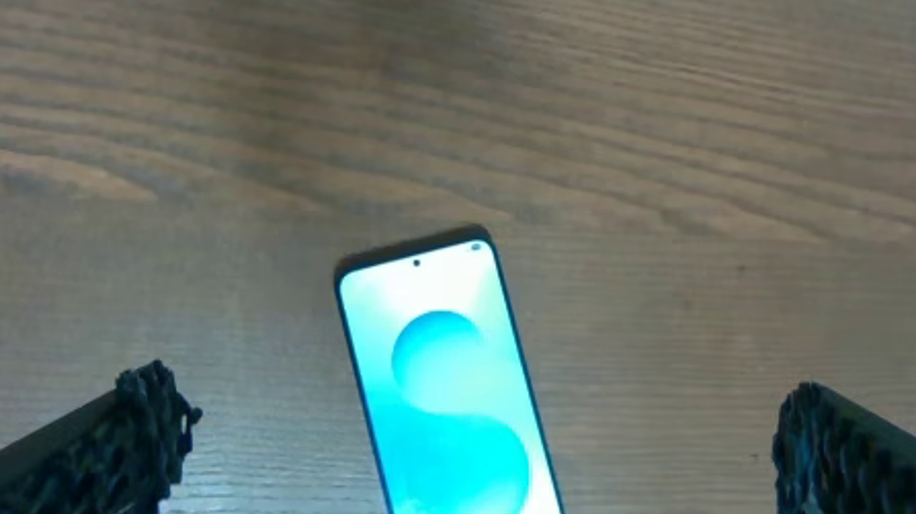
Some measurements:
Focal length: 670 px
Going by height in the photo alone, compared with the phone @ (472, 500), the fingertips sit higher.
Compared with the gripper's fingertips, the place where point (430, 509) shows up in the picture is lower.
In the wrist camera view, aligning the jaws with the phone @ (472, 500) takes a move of 0.003m left and 0.179m down.
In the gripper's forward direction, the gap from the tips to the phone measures 0.129m.
